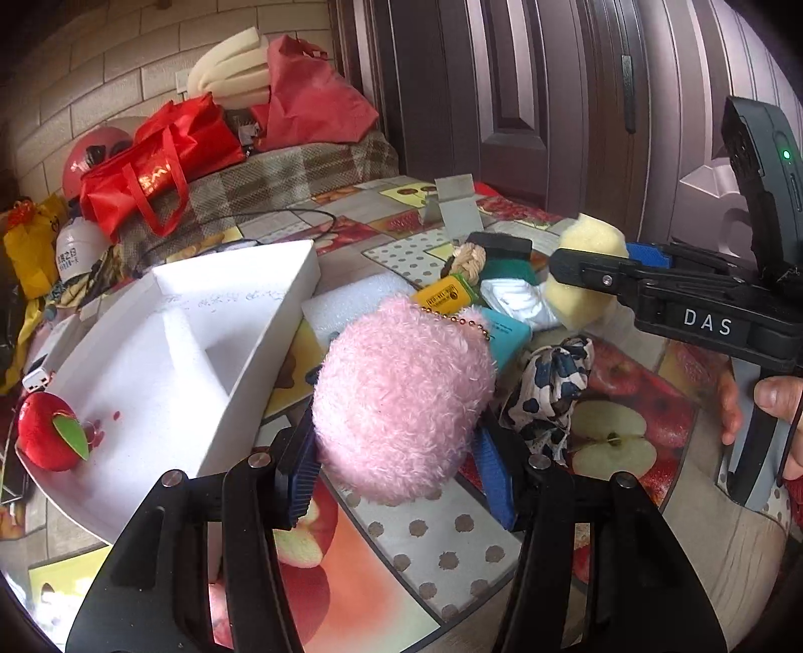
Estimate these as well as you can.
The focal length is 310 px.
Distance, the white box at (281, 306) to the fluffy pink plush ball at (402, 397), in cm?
Roughly 15.2 cm
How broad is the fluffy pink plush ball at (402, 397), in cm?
Roughly 5.3 cm
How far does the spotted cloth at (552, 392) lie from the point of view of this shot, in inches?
Roughly 4.7 in
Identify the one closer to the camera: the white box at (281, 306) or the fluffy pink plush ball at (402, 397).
The fluffy pink plush ball
